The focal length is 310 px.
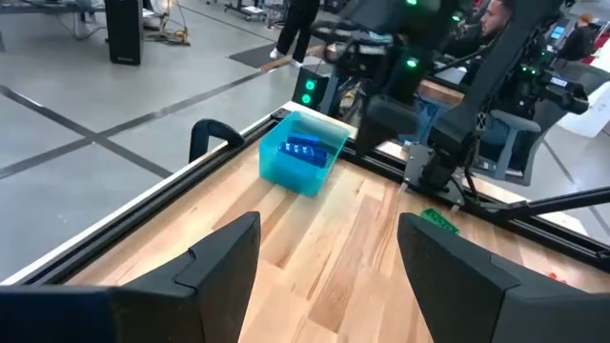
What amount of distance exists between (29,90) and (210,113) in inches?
48.41

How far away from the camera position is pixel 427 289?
87 millimetres

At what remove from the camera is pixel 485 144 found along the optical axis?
5.747 ft

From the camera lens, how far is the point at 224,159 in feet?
1.781

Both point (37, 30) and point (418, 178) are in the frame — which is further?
point (37, 30)

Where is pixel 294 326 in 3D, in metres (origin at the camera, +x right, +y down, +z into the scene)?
(-0.014, 0.168, 0.339)

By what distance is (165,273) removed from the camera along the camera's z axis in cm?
6.3

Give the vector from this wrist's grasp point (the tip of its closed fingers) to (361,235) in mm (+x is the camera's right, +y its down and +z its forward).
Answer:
(76, 78, 377)

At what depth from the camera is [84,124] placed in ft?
6.588

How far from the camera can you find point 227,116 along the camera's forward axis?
8.403 feet

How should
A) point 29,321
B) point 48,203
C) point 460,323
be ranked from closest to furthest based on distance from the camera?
1. point 29,321
2. point 460,323
3. point 48,203

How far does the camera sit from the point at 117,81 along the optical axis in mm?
2600

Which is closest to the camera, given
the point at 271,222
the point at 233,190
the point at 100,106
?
the point at 271,222

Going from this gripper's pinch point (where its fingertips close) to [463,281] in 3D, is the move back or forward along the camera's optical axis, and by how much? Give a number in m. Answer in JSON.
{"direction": "back", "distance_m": 0.039}

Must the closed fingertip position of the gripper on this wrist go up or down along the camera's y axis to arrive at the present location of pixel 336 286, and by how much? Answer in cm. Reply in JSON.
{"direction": "down", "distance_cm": 12.5}

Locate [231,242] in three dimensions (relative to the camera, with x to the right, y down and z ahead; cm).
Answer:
(-1.9, 1.8, 7.9)

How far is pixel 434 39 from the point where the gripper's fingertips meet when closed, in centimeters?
31.0

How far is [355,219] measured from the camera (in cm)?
51.6

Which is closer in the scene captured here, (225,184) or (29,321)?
(29,321)

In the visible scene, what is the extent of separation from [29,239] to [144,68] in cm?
213.2

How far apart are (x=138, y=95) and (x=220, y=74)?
3.252ft

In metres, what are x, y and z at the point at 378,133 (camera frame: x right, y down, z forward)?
(0.091, -0.051, 0.390)

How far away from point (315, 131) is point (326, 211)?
0.692 feet

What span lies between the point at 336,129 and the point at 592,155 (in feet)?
15.666

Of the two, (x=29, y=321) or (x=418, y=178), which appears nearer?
(x=29, y=321)

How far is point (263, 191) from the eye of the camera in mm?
513

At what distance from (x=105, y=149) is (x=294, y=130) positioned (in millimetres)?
1699
